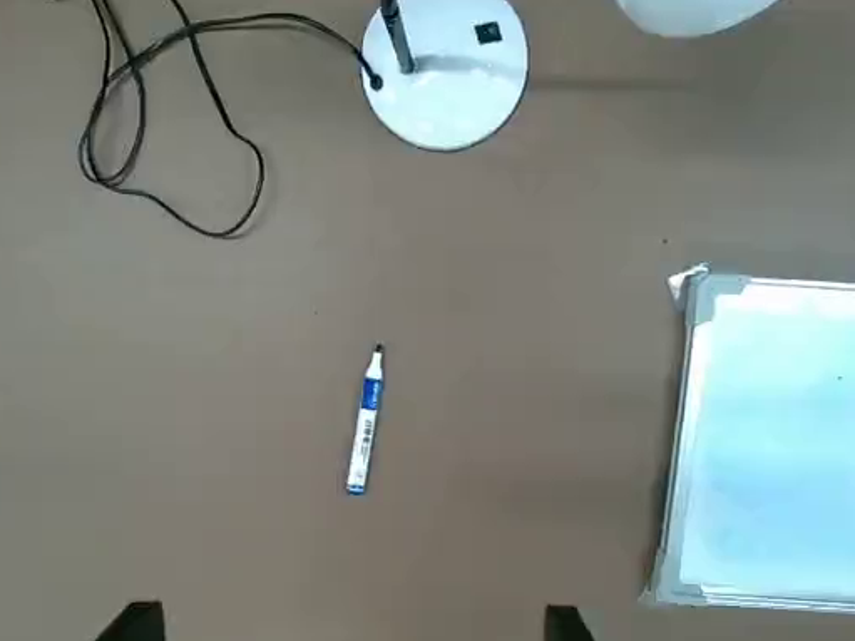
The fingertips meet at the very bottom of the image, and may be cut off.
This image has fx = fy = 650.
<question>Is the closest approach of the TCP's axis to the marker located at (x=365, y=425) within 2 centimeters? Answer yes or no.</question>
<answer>no</answer>
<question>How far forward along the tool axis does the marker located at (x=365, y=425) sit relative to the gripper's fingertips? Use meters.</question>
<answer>0.424</answer>
